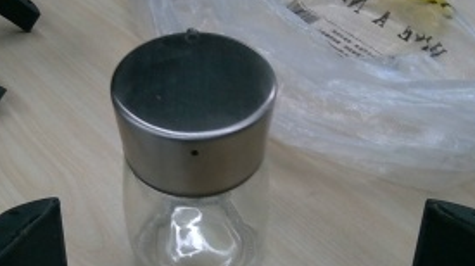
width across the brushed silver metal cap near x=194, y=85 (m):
0.046
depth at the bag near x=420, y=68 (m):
0.273
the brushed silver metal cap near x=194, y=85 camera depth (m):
0.113
